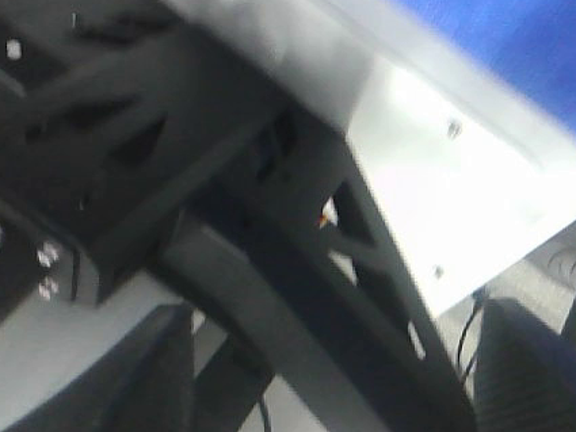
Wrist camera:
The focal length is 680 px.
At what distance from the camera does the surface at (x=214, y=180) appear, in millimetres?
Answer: About 157 millimetres
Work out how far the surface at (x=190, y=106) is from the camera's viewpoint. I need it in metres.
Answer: About 0.168 metres
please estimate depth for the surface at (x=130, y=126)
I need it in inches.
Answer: About 6.0 inches
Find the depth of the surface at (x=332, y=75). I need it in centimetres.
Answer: About 18.9 centimetres
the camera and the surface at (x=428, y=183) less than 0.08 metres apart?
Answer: No
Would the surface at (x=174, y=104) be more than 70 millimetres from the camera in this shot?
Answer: Yes
